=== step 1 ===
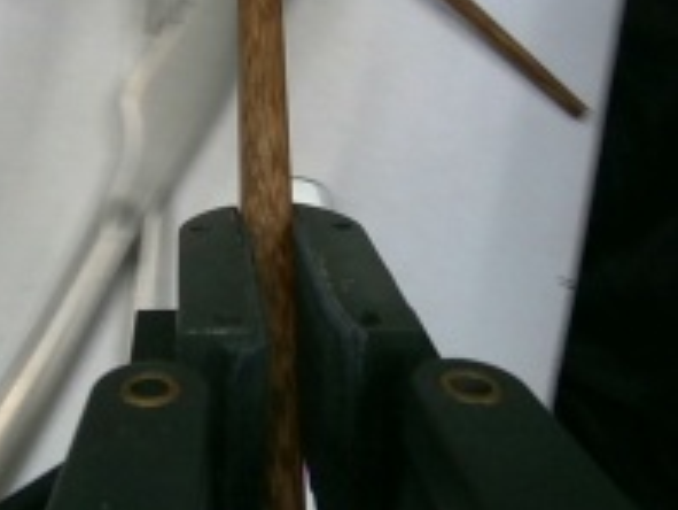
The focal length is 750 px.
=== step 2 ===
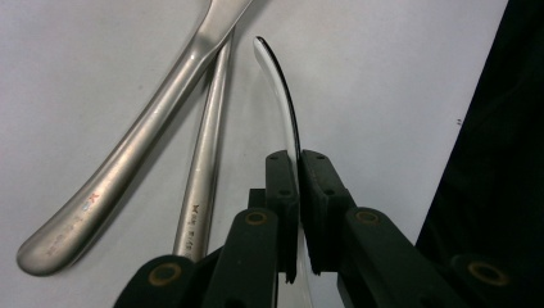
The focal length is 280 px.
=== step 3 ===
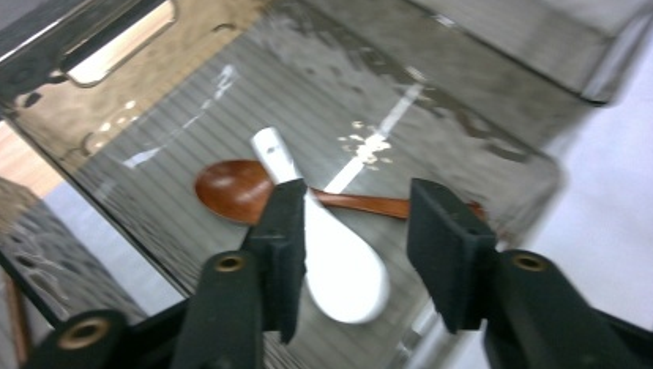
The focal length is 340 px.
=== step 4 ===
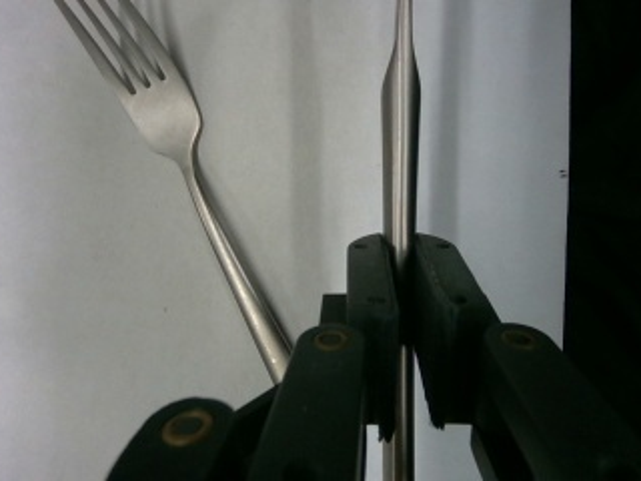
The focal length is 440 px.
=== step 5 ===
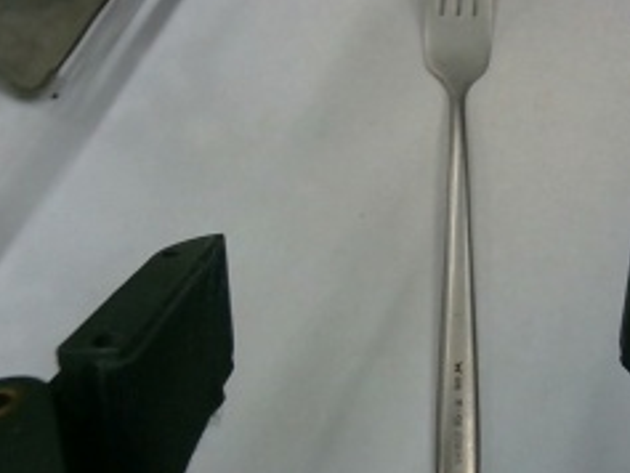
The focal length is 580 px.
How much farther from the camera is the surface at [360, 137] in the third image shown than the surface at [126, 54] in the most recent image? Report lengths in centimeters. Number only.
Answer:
3.3
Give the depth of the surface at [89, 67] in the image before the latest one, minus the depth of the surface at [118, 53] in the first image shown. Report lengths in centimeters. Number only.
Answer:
-4.1
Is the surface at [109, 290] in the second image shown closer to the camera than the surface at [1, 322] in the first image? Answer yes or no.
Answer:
yes
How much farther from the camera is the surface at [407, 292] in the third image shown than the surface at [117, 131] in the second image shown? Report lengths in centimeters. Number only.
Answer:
9.5
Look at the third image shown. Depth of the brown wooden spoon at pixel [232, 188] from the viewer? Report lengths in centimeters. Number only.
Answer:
21.1
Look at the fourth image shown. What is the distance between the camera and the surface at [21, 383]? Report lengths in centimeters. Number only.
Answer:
17.3
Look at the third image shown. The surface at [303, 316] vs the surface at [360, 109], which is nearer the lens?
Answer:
surface at [303, 316]
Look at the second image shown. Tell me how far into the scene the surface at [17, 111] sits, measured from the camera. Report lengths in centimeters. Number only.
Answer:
11.1
